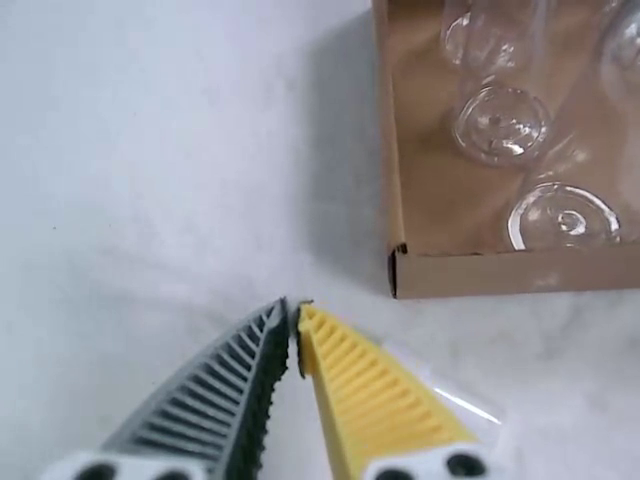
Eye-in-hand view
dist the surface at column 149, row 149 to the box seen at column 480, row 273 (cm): 16.1
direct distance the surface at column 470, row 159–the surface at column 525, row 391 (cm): 9.0
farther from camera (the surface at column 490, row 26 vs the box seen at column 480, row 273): surface at column 490, row 26
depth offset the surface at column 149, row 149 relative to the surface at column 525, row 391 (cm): 6.6
